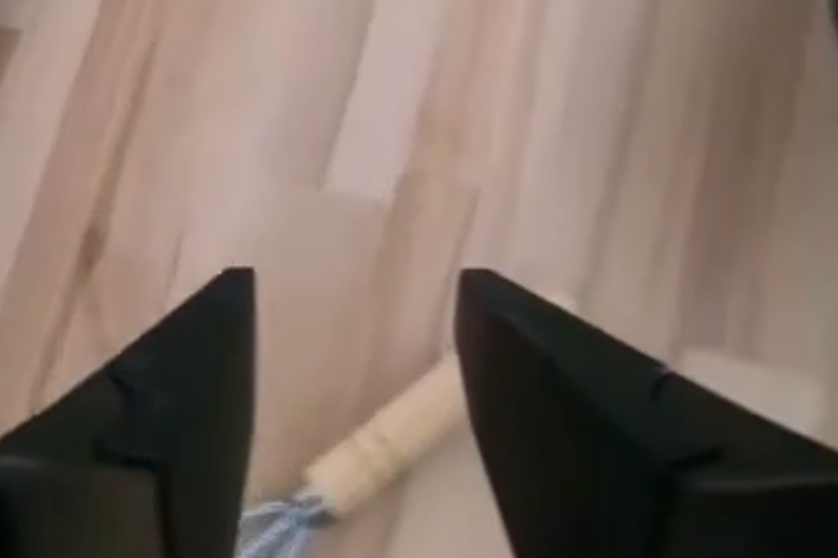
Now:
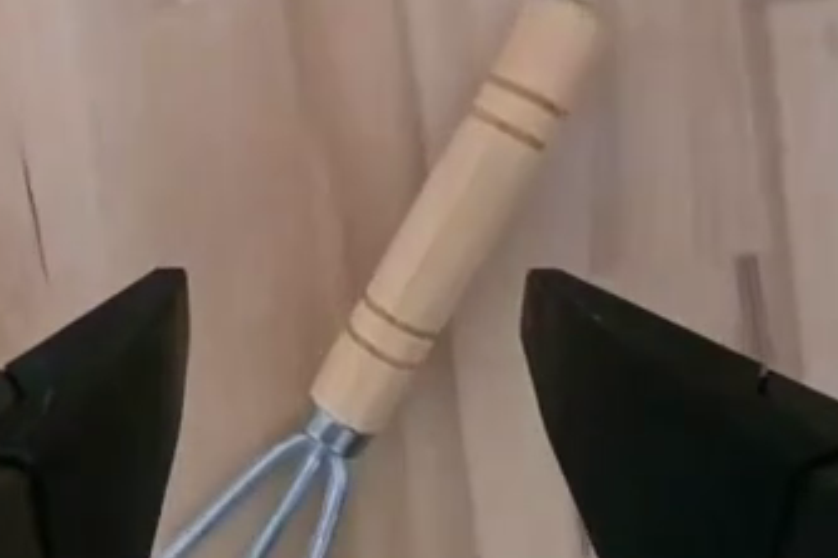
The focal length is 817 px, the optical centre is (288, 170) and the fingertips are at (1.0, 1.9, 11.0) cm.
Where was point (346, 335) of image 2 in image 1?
[347, 442]
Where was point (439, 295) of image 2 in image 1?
[417, 441]
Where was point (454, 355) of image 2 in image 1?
[407, 491]
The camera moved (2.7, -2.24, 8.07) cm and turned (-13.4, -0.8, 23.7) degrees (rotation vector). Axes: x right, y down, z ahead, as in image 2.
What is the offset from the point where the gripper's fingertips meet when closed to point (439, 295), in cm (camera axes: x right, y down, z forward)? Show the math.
In image 1: (417, 441)
Lens distortion: small
Corrected for the turn = (417, 441) rotated by (13.4, 0.8, -23.7) degrees = (480, 173)
Shift in y = 173 − 295 = -122 px
Pixels from centre = 173 − 170 = 3 px
Depth = (focal length × move down − pixels from centre × move ahead) ÷ shift = (817 × (-2.24) − 3 × 8.07) ÷ (-122) = (-1830.08 − 24.21) ÷ (-122) = -1854.29 ÷ (-122) = 15.2 cm
Right of the camera = (x − centre x) × depth ÷ focal length = (439 − 288) × 15.2 ÷ 817 = 2.8 cm
Down from the camera = (y − centre y) × depth ÷ focal length = (295 − 170) × 15.2 ÷ 817 = 2.3 cm
From the fingertips = (right, down, depth) − fingertips = (2.8, 2.3, 15.2) − (1.0, 1.9, 11.0) = (1.8, 0.4, 4.2) cm
Between the fingers? no
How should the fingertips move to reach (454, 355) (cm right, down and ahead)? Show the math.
In image 1: (407, 491)
Lens distortion: small
Corrected for the turn = (407, 491) rotated by (13.4, 0.8, -23.7) degrees = (487, 219)
Shift in y = 219 − 355 = -136 px
Pixels from centre = 219 − 170 = 49 px
Depth = (focal length × move down − pixels from centre × move ahead) ÷ shift = (817 × (-2.24) − 49 × 8.07) ÷ (-136) = (-1830.08 − 395.43) ÷ (-136) = -2225.51 ÷ (-136) = 16.4 cm
Right of the camera = (x − centre x) × depth ÷ focal length = (454 − 288) × 16.4 ÷ 817 = 3.3 cm
Down from the camera = (y − centre y) × depth ÷ focal length = (355 − 170) × 16.4 ÷ 817 = 3.7 cm
From the fingertips = (right, down, depth) − fingertips = (3.3, 3.7, 16.4) − (1.0, 1.9, 11.0) = (2.3, 1.8, 5.4) cm
Between the fingers? no
